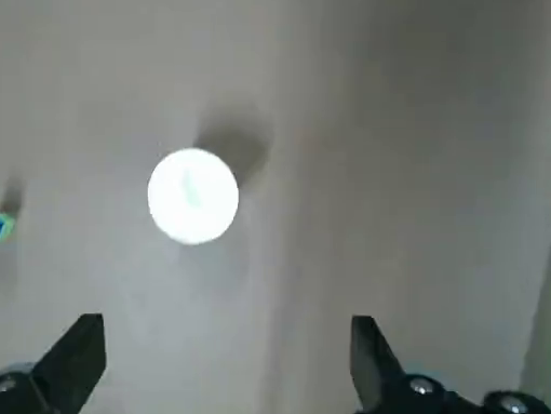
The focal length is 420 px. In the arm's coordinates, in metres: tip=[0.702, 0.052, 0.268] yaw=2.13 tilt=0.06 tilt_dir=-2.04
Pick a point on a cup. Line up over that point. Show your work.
Cup: at (193, 195)
Spot straight below the gripper: (257, 214)
Error right in the image ≈ -0.047 m
Error up in the image ≈ 0.028 m
Image right, in the arm's axes = (cos(yaw), sin(yaw)) = (cos(2.13), sin(2.13)) = (-0.531, 0.848)
Image up, in the arm's axes = (-sin(yaw), cos(yaw)) = (-0.848, -0.531)
Move = error right × image right + error up × image up = -0.047 × (-0.531, 0.848) + 0.028 × (-0.848, -0.531) = (0.001, -0.055) m
Goal = tip + move = (0.702, 0.052) + (0.001, -0.055) = (0.703, -0.003) m
Distance to move = √(0.001² + (-0.055)²) = 0.055 m
Lined up before moving (within 0.02 m)? 0.055 ≥ 0.02, so no
